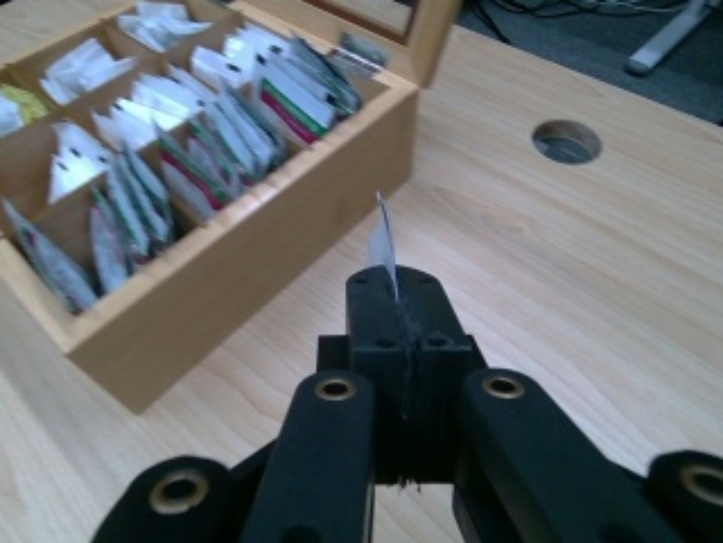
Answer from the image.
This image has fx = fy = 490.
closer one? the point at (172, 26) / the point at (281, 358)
the point at (281, 358)
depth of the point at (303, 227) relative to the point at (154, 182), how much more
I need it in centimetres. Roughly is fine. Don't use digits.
five centimetres
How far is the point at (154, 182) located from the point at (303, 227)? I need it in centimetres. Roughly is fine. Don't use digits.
eight centimetres
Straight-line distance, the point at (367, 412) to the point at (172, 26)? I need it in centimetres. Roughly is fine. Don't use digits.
thirty-six centimetres
